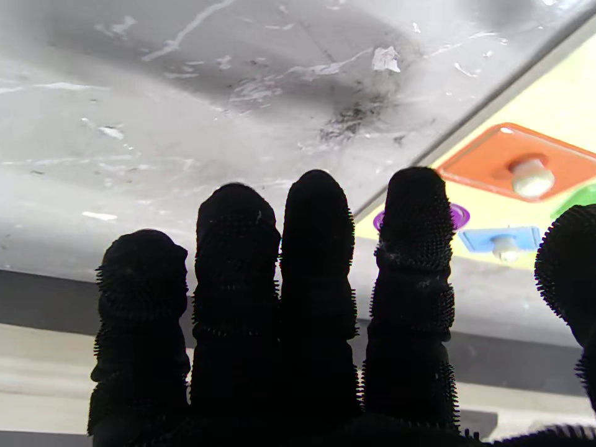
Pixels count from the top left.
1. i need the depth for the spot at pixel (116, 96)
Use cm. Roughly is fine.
12 cm.
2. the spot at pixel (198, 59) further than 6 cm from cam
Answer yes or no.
Yes.
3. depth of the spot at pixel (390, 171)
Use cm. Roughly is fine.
15 cm.
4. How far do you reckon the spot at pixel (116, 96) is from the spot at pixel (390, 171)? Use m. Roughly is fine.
0.11 m.
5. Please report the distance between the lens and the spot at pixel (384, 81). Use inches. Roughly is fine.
4 in.
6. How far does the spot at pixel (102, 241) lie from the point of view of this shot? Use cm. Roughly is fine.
27 cm.
